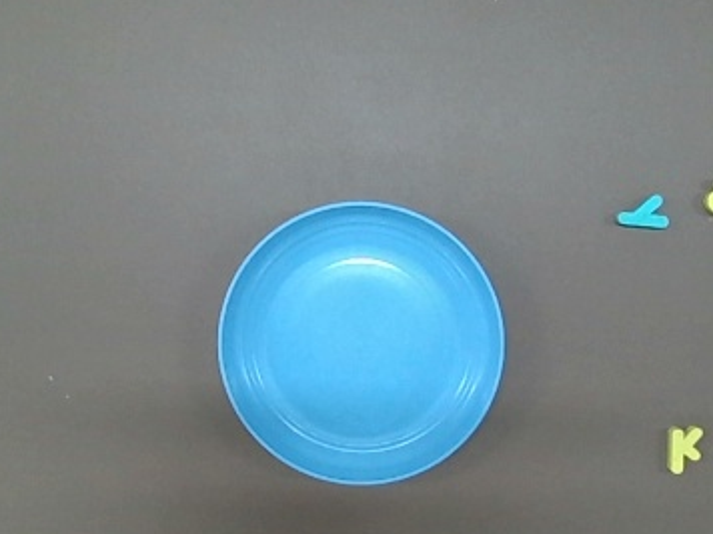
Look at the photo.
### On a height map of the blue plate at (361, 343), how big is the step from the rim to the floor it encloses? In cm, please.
about 1.6 centimetres

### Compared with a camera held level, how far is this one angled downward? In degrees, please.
about 88°

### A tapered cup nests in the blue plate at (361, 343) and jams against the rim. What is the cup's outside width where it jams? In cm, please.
about 18.5 centimetres

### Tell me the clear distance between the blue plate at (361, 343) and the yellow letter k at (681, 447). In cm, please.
about 13.2 centimetres

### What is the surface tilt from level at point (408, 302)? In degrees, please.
about 2°

